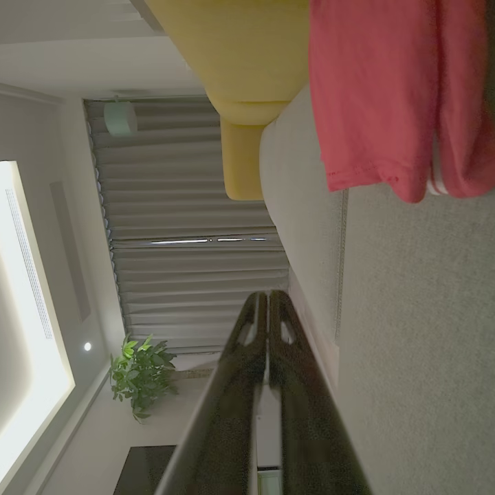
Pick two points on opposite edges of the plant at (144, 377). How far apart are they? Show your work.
Actual span ~ 57.5 cm
Endpoints: (111, 382), (170, 374)
Span in the image = sqrt((170 - 111)**2 + (382 - 374)**2) = 60 px
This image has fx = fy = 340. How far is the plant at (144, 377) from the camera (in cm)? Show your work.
Distance = focal length * actual span / span in the image = 340 * 57.5 / 60 = 325.8 cm
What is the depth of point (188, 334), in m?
4.229
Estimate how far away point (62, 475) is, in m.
2.731
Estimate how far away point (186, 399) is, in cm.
356.6
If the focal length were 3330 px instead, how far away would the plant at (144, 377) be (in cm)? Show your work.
Distance = focal length * actual span / span in the image = 3330 * 57.5 / 60 = 3191.2 cm
